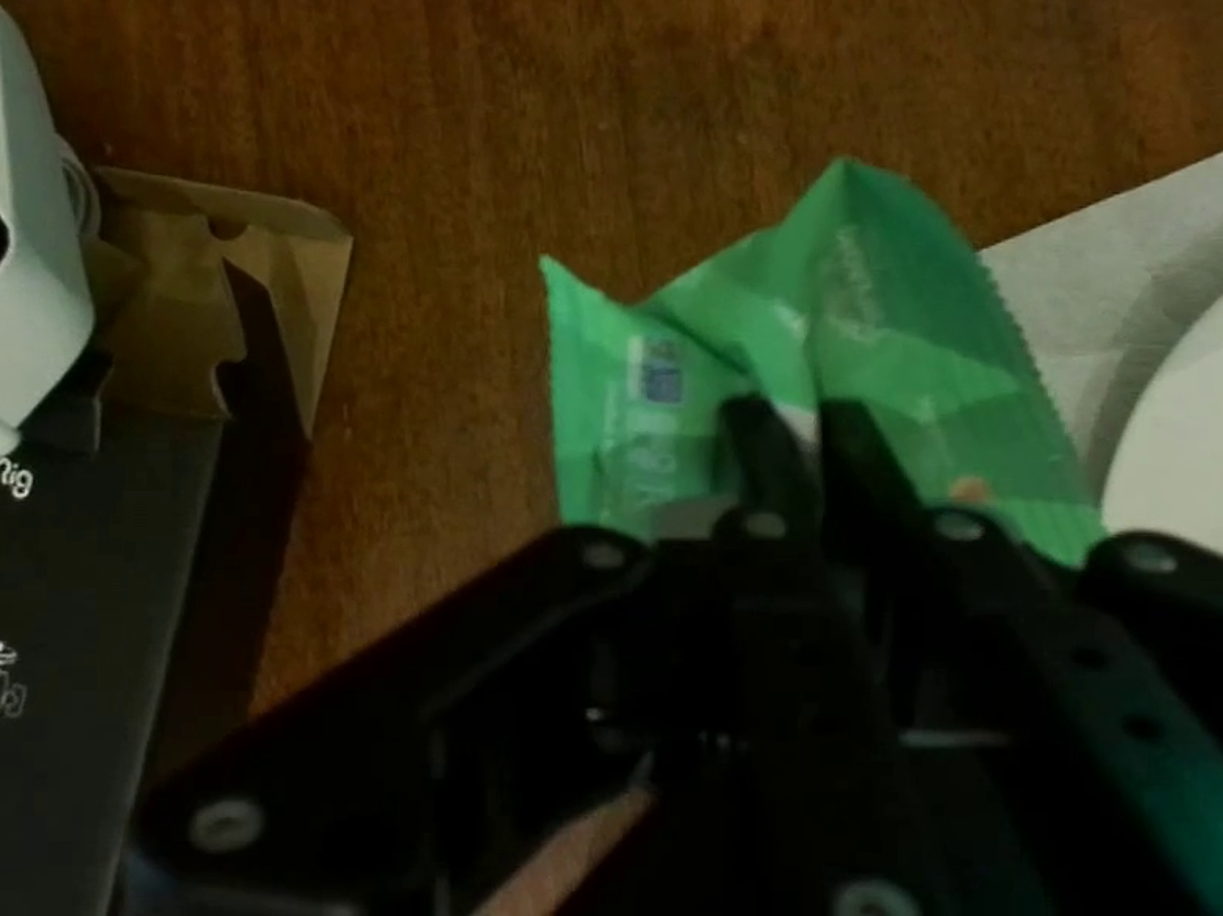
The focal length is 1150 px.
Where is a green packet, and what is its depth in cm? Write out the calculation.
Location: (846, 308)
Edge pixels: (551, 337), (1035, 367)
Size in pixels = √((1035 - 551)² + (367 - 337)²) = 485 px
Actual size ≈ 7.4 cm
Depth = focal length × actual size / size in pixels = 1150 × 7.4 / 485 = 17.5 cm
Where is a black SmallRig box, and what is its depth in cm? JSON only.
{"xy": [75, 561], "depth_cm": 28.2}
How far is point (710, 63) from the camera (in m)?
0.359
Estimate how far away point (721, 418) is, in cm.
16.3
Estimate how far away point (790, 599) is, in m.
0.107
